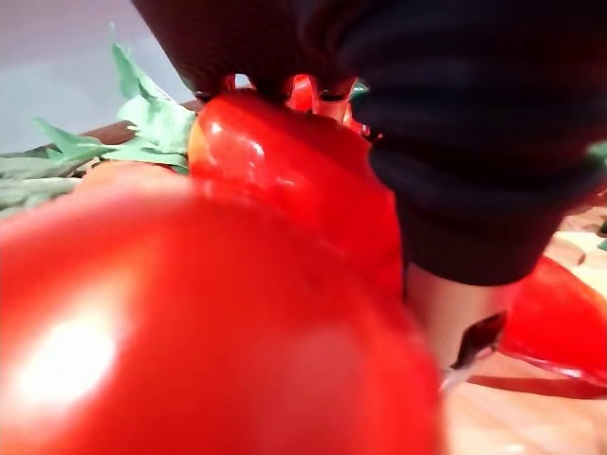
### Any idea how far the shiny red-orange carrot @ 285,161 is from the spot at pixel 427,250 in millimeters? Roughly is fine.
approximately 59 millimeters

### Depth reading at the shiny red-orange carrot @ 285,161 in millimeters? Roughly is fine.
approximately 106 millimeters

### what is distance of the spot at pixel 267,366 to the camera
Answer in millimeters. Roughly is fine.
approximately 66 millimeters

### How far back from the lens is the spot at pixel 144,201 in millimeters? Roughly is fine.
approximately 95 millimeters

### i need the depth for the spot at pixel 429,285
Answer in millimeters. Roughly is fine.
approximately 85 millimeters

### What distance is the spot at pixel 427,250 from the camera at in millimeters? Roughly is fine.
approximately 76 millimeters

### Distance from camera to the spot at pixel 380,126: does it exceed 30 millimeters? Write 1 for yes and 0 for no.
1

